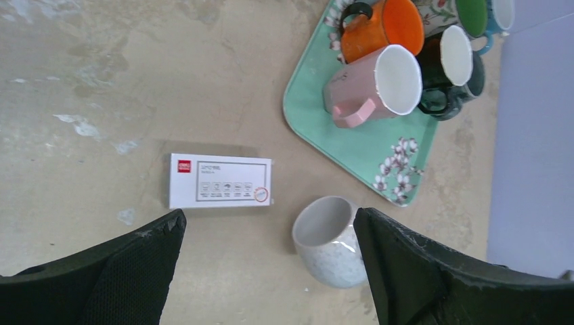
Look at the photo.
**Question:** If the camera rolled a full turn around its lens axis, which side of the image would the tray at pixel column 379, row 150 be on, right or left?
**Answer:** right

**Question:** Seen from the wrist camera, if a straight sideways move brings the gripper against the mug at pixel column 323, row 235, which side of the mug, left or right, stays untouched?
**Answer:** right

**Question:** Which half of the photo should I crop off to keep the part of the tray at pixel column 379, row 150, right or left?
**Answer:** left

